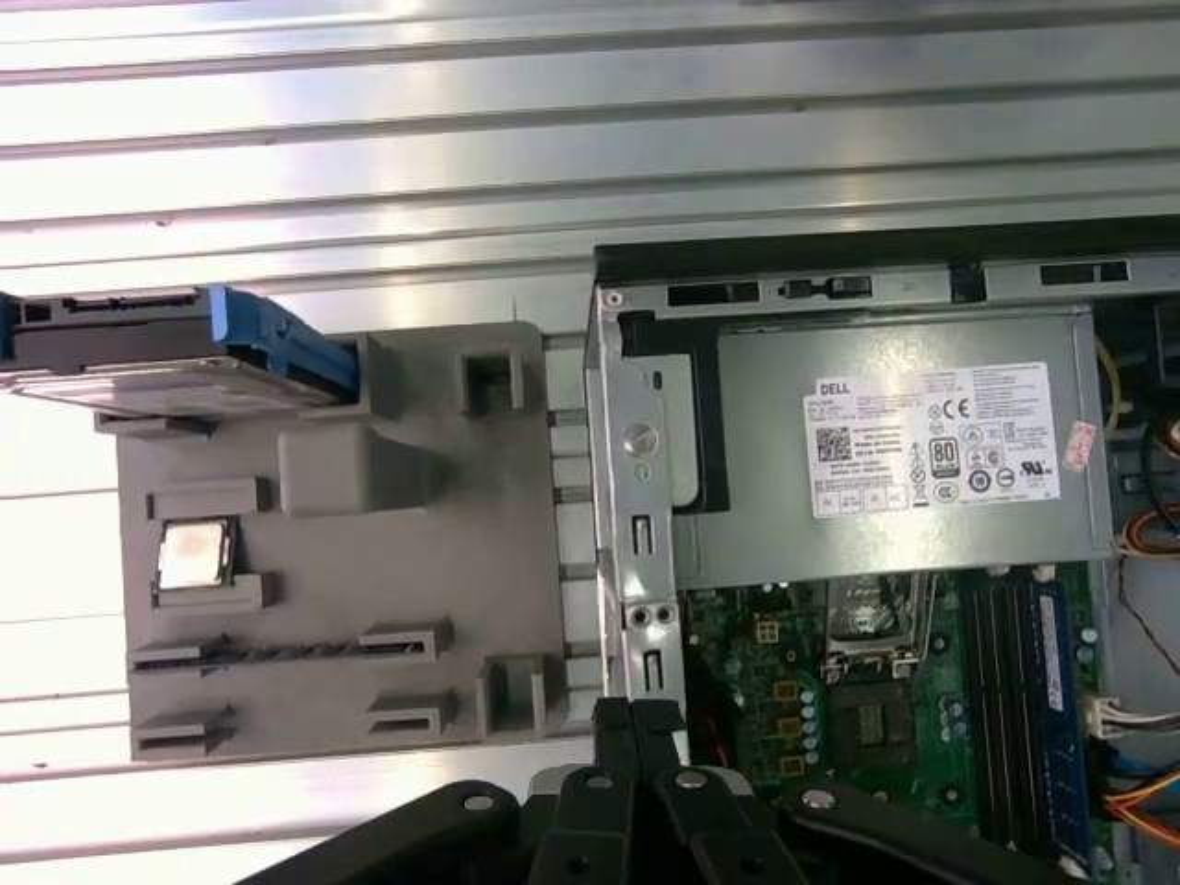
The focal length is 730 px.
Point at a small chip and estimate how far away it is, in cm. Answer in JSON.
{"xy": [194, 555], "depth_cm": 35.4}
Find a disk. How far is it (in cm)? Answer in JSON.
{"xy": [168, 353], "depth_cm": 22.1}
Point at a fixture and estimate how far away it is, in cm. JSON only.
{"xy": [371, 555], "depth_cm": 36.5}
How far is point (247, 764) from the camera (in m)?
0.368
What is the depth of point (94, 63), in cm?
38.0
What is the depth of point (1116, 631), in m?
0.370
